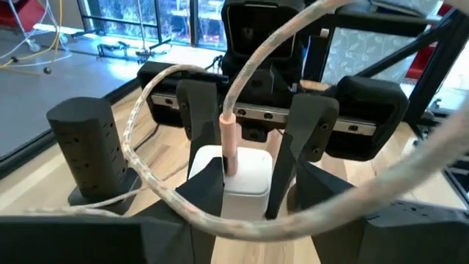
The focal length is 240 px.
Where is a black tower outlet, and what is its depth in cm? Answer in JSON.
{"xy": [80, 118], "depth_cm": 27.1}
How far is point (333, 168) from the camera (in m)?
0.46
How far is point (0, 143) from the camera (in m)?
1.68
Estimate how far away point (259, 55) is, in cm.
8.5
